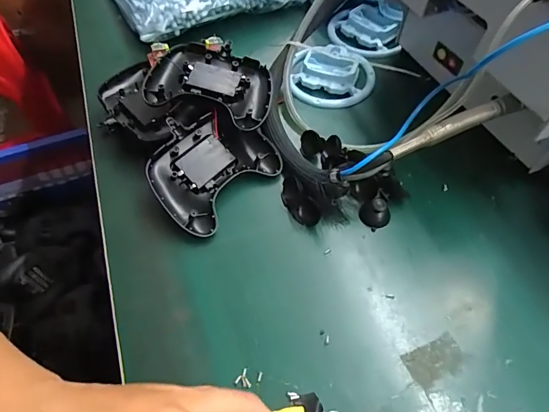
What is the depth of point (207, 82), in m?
0.404
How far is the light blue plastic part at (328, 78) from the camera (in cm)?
47.0
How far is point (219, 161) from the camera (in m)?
0.386
